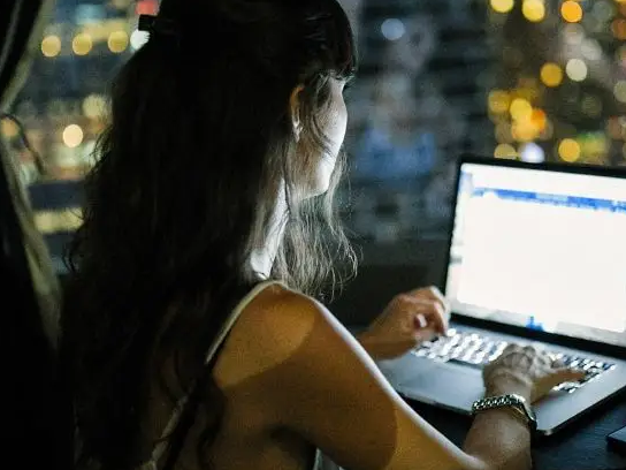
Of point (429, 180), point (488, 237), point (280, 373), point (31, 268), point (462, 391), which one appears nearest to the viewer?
point (280, 373)

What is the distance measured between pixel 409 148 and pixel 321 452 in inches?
55.1

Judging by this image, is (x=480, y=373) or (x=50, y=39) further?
(x=50, y=39)

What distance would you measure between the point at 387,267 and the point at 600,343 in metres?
0.84

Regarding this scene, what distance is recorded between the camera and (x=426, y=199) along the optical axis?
2528mm

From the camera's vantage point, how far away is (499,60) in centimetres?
245

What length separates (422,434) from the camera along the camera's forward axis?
3.81 feet

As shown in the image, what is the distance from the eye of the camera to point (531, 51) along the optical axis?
8.05 ft

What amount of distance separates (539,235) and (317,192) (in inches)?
17.9

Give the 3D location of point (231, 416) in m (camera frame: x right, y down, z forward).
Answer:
(-0.09, 0.19, 1.15)

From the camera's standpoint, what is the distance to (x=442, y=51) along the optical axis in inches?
97.1

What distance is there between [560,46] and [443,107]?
31 cm

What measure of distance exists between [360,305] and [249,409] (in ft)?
4.07

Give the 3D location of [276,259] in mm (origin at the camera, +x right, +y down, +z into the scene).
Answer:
(-50, 34, 1497)

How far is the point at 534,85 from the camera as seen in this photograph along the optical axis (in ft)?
8.14

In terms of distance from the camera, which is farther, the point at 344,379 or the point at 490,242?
the point at 490,242

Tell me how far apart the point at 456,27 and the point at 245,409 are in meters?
1.52

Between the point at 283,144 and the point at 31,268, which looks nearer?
the point at 283,144

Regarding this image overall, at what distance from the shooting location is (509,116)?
2.47m

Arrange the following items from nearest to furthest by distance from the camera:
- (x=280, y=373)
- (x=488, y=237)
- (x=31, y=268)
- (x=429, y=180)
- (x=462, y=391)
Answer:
1. (x=280, y=373)
2. (x=462, y=391)
3. (x=488, y=237)
4. (x=31, y=268)
5. (x=429, y=180)

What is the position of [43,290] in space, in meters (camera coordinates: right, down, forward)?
(-0.53, 0.11, 2.15)

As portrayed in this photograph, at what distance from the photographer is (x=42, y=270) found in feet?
7.08

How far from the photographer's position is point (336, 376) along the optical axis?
44.4 inches
